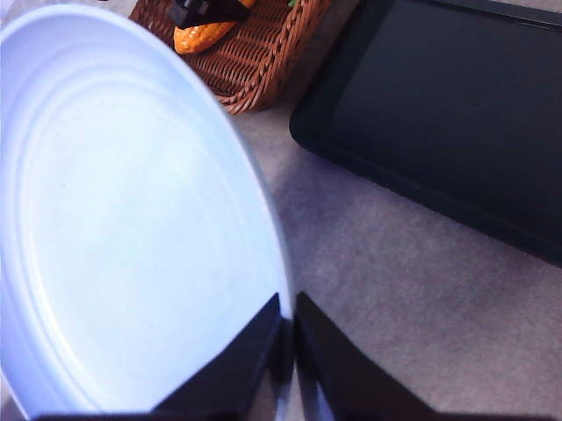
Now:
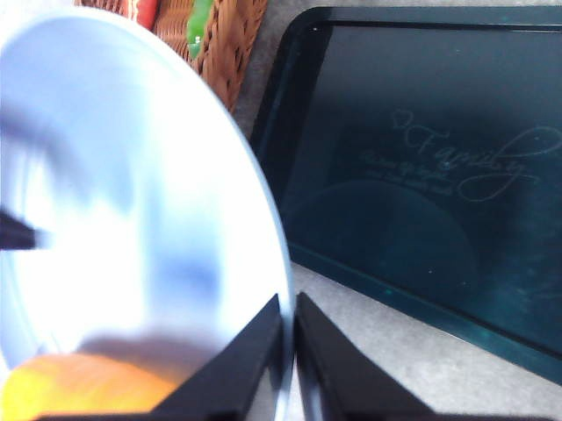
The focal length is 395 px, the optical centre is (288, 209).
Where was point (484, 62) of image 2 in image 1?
[516, 43]
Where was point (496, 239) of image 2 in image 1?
[503, 158]
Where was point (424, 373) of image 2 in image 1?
[431, 245]
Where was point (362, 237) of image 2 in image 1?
[401, 149]
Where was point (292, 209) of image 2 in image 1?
[346, 125]
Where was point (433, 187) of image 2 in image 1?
[464, 120]
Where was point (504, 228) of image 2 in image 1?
[510, 151]
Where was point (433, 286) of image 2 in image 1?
[450, 186]
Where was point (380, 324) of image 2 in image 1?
[403, 212]
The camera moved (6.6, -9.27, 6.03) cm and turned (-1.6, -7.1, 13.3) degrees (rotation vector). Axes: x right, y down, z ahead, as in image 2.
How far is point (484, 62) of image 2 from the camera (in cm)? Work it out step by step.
Same point in image 1: (516, 43)
Lens distortion: small
With the camera's turn undone = (516, 43) rotated by (1.6, 7.1, -13.3) degrees = (538, -43)
Shift in y = -43 − 62 = -105 px
Pixels from centre = -43 − 209 = -252 px
Depth = (focal length × move down − pixels from centre × move ahead) ÷ shift = (395 × (-9.27) − (-252) × 6.03) ÷ (-105) = (-3661.65 − (-1519.56)) ÷ (-105) = -2142.09 ÷ (-105) = 20.4 cm
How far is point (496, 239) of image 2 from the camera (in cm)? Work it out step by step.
Same point in image 1: (503, 158)
Lens distortion: small
With the camera's turn undone = (503, 158) rotated by (1.6, 7.1, -13.3) degrees = (552, 84)
Shift in y = 84 − 239 = -155 px
Pixels from centre = 84 − 209 = -125 px
Depth = (focal length × move down − pixels from centre × move ahead) ÷ shift = (395 × (-9.27) − (-125) × 6.03) ÷ (-155) = (-3661.65 − (-753.75)) ÷ (-155) = -2907.9 ÷ (-155) = 18.8 cm
